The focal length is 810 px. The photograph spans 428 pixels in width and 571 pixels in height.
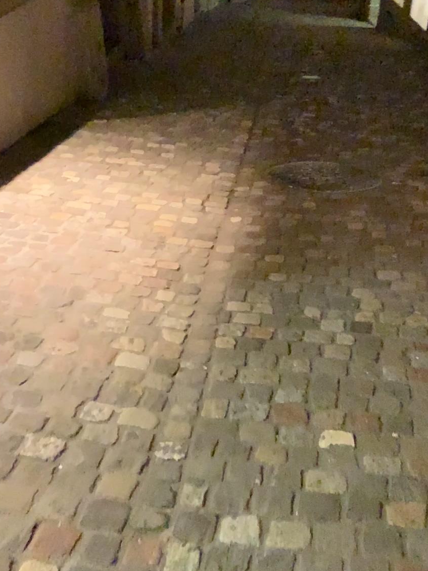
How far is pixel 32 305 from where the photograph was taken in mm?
2813

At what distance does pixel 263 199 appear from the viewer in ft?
13.6

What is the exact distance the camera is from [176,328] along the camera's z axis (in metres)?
2.76

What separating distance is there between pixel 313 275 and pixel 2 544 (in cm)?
184

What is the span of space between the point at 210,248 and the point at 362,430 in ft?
4.72

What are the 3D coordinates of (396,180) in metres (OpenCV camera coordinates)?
(1.02, -0.59, 4.49)

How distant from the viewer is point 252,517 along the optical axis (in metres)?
1.86

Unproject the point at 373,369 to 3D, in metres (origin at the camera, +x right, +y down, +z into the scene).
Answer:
(0.51, 0.27, 2.53)

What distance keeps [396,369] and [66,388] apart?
103 centimetres

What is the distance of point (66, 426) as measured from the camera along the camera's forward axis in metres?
2.17

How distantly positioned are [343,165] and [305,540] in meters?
3.29

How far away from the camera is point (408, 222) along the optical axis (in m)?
3.86

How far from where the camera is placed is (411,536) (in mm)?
1799

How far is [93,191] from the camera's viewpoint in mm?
4007

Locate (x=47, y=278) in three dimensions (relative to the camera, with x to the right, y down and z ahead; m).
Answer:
(-0.61, -0.02, 3.02)

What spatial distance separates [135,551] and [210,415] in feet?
1.93

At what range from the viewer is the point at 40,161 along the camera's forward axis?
173 inches
